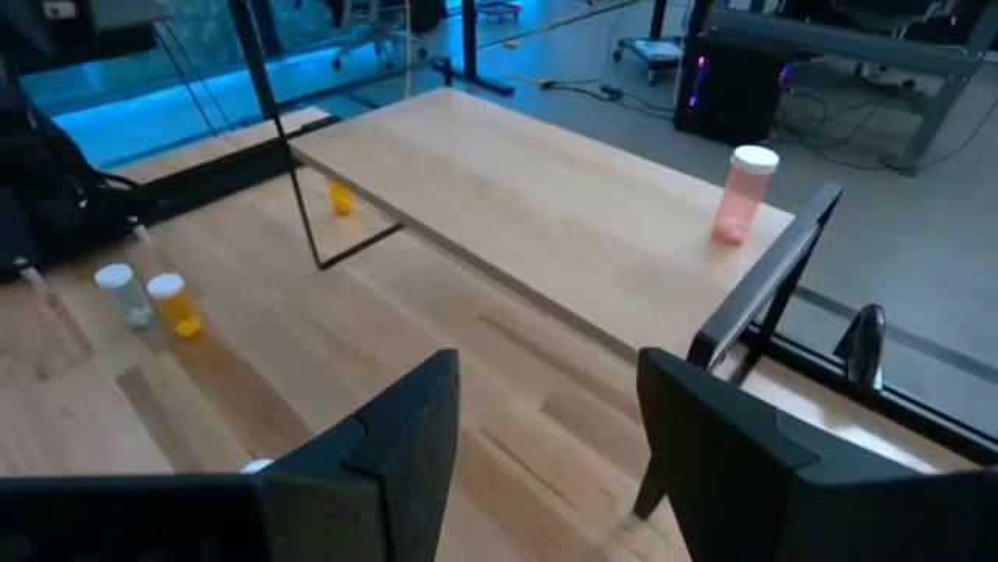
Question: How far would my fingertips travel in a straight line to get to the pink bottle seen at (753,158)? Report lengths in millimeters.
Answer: Measured at the fingertips, my distance to the pink bottle seen at (753,158) is 264 millimeters.

